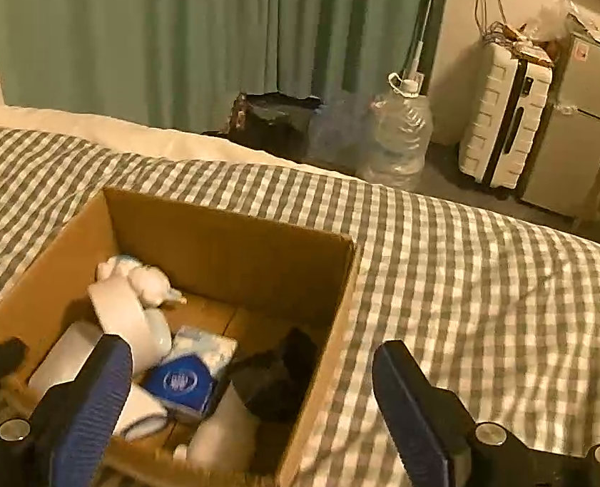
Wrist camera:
1. So how far away from us is the surface at (432, 214) in this picture?
0.5 m
2. Depth to the surface at (494, 115), please.
1.6 m
3. Looking at this photo, what's the depth of the surface at (290, 117)?
2.1 m
4. Can you tell how far the surface at (568, 220) is from the camera?
1.8 m
5. How far is the surface at (438, 21) from where the picture was taken?
1.9 m
